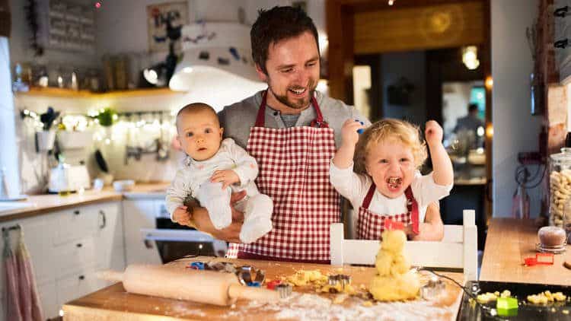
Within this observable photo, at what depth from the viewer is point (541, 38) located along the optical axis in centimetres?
259

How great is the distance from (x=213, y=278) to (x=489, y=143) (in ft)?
8.33

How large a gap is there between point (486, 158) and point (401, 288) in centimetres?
240

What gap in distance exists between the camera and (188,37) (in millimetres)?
3506

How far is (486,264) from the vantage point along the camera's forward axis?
176cm

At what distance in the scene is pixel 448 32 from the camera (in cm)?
388

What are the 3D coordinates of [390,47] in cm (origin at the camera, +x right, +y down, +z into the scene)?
(79, -84, 419)

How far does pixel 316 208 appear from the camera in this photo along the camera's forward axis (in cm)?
167

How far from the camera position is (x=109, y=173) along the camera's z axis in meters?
4.23

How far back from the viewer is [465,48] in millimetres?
5355

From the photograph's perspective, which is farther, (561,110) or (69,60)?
(69,60)

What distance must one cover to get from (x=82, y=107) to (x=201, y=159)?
2.91 meters

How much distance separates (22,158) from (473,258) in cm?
313

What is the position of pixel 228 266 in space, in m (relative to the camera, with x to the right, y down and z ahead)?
(-0.14, 0.26, 1.40)

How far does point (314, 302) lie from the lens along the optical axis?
1141 millimetres

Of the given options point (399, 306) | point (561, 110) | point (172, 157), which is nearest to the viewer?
point (399, 306)

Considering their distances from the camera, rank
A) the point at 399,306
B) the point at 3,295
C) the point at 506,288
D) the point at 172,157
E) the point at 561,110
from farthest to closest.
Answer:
the point at 172,157
the point at 3,295
the point at 561,110
the point at 506,288
the point at 399,306

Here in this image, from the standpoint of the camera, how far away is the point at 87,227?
11.2 feet

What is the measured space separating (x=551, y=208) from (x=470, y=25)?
2.02 metres

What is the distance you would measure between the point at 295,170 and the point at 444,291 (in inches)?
24.8

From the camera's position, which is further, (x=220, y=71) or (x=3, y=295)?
(x=220, y=71)

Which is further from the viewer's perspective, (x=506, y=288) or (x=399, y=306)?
(x=506, y=288)

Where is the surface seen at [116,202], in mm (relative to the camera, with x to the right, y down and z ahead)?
(-1094, 274, 3643)
